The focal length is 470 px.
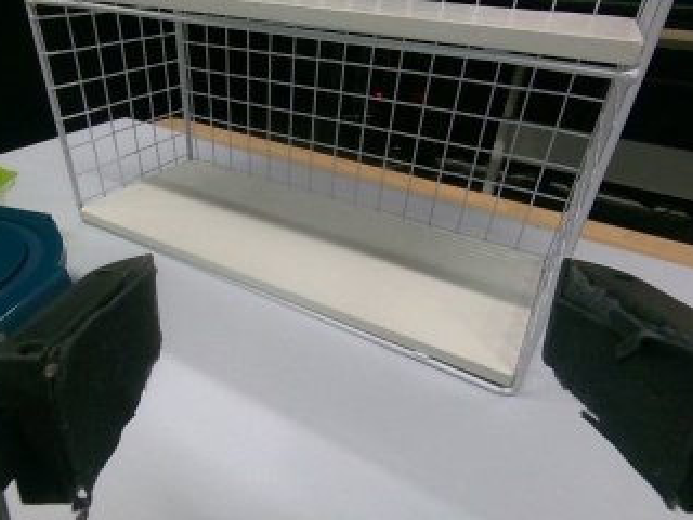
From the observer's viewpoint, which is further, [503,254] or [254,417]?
[503,254]

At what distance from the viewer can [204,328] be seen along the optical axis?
12.59 inches

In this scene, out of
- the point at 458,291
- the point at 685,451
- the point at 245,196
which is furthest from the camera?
the point at 245,196

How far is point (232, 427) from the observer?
0.255m

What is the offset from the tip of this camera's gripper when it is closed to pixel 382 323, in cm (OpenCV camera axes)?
(2.5, 3.7, 20.8)

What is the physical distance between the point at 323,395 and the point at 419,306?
10.1 cm

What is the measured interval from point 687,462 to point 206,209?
41.7 cm

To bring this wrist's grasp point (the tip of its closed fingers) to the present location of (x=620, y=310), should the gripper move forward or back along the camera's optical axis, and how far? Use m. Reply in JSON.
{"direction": "back", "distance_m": 0.038}

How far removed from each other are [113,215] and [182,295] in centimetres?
13.0

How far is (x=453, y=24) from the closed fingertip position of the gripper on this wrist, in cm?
16.1

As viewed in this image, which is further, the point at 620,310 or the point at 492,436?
the point at 492,436

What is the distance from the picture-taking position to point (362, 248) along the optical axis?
1.314ft

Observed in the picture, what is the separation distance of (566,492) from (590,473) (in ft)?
0.067

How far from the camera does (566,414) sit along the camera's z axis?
0.948ft

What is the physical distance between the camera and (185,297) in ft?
1.130

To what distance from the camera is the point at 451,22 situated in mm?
216

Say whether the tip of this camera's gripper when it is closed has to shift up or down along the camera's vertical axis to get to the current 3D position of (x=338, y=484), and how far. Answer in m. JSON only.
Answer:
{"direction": "down", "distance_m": 0.106}

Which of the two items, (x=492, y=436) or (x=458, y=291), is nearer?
(x=492, y=436)

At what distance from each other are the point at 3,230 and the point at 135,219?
13.7 centimetres

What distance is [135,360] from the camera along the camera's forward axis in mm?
81

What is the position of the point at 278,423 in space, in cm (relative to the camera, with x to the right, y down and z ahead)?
(-3.9, 9.2, 26.1)

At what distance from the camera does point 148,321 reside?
85 mm

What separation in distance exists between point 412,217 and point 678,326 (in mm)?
425

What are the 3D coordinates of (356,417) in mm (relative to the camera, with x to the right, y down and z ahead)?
(5, 90, 271)

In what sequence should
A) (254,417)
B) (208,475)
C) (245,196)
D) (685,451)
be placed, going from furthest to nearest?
(245,196) → (254,417) → (208,475) → (685,451)

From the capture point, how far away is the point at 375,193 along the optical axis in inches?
20.92

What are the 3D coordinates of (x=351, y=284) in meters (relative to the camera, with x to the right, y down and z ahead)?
(0.003, 0.019, 0.356)
